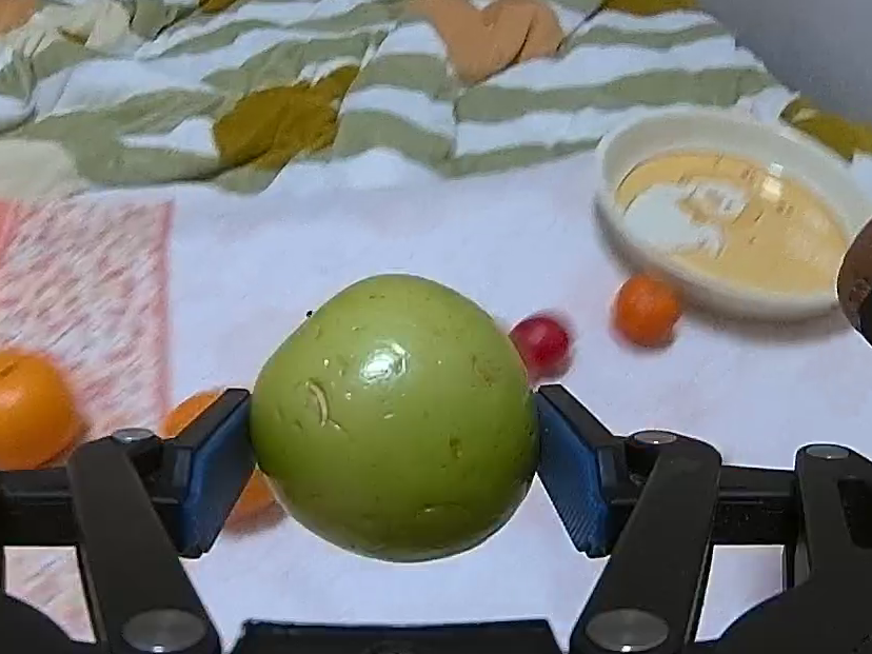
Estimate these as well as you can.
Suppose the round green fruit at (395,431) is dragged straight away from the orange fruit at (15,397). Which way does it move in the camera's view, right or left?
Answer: right
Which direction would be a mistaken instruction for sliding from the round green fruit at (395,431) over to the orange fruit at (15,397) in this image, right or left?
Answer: right
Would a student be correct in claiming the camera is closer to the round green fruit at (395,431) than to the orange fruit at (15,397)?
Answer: yes
